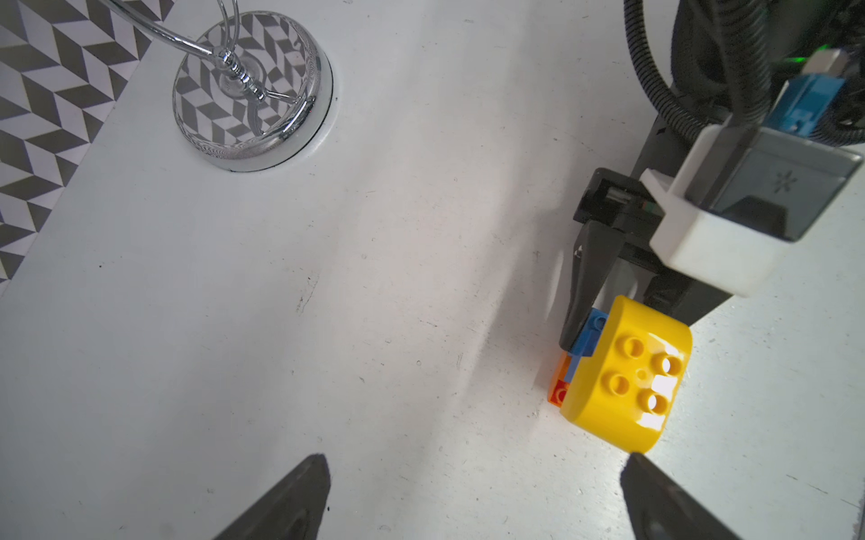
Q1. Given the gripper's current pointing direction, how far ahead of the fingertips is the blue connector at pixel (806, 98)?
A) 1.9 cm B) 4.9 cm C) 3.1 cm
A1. B

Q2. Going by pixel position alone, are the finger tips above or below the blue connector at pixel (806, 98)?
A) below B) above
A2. A

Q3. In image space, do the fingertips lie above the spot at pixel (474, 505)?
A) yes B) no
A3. A

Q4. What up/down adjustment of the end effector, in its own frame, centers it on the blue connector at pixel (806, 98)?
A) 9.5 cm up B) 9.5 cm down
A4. A

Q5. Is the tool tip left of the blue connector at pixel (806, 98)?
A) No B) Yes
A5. B

